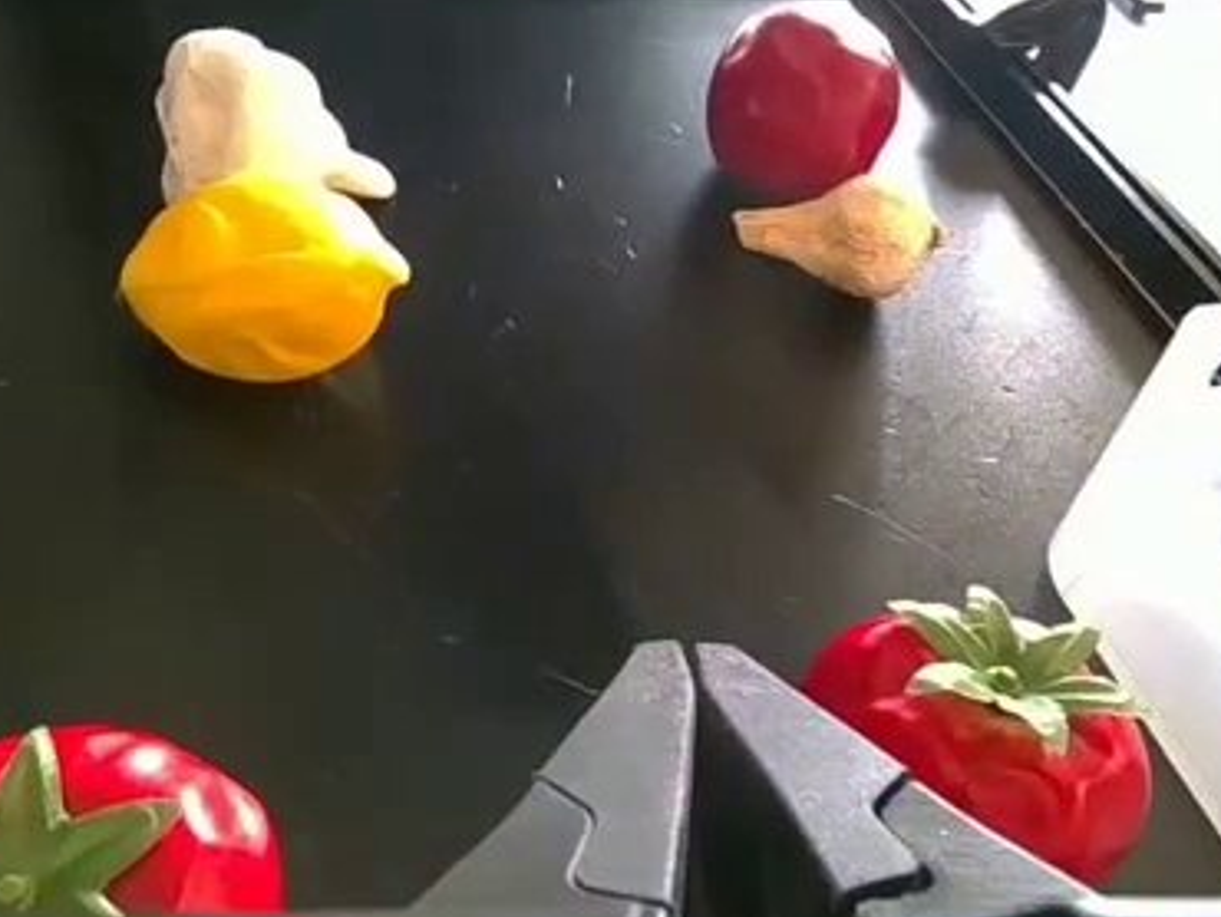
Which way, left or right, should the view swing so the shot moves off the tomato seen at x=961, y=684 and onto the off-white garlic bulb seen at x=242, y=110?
Left.
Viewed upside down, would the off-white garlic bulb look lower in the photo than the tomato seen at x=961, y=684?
Yes.
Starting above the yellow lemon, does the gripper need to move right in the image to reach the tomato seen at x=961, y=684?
Yes.
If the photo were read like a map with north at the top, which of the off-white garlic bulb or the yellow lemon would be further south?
The yellow lemon.
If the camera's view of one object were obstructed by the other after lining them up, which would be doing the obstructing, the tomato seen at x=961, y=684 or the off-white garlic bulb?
The tomato.
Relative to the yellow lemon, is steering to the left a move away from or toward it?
Toward.
